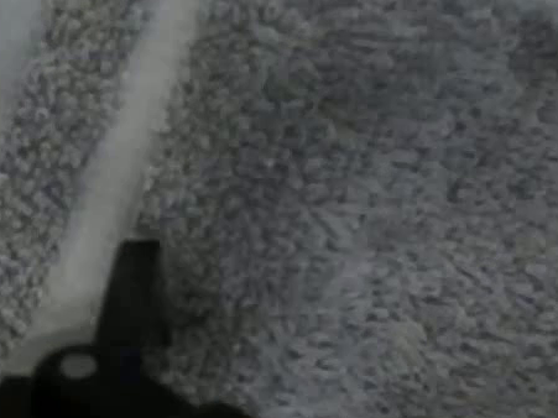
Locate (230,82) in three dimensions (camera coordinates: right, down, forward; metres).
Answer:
(-0.009, -0.023, 0.165)

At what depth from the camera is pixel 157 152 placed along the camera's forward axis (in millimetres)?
172

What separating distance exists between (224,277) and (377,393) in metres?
0.04

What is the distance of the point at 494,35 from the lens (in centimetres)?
15.7

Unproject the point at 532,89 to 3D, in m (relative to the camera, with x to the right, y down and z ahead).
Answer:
(0.045, -0.021, 0.161)

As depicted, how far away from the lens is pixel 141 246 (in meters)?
0.15

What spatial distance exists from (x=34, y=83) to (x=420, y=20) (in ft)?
0.25

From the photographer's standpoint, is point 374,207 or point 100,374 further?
point 374,207

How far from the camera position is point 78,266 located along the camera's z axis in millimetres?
183

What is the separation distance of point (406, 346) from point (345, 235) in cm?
2.5

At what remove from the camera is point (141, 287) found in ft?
0.45

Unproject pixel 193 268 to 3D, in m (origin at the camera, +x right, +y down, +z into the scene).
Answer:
(-0.016, 0.011, 0.175)

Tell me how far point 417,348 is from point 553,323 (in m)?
0.03

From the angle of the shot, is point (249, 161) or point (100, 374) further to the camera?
point (249, 161)

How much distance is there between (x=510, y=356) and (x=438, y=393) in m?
0.02

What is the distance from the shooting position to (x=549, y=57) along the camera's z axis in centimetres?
15.8

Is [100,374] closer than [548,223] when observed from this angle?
Yes

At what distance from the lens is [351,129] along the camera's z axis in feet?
0.54

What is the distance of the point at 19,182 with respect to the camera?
181mm

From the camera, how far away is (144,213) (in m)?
0.18

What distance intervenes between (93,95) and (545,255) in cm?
9.1
